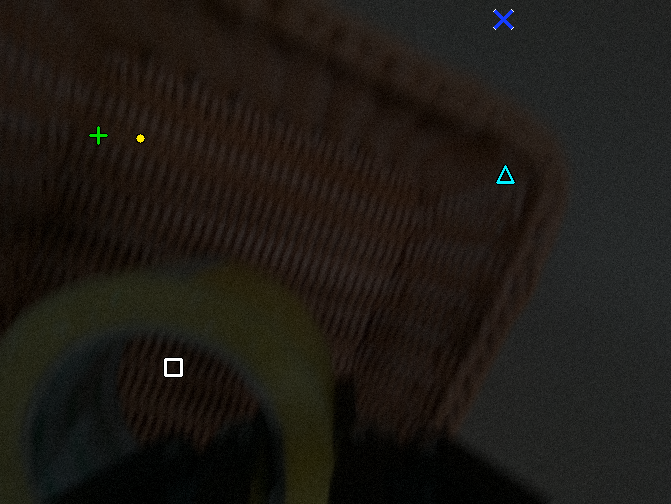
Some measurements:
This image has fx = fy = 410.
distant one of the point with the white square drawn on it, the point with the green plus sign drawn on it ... The point with the white square drawn on it
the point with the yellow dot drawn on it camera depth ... 18.6 centimetres
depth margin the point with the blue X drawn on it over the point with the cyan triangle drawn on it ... 4.3 centimetres
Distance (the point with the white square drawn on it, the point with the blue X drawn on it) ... 25.5 centimetres
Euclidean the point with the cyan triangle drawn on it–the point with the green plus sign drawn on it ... 18.1 centimetres
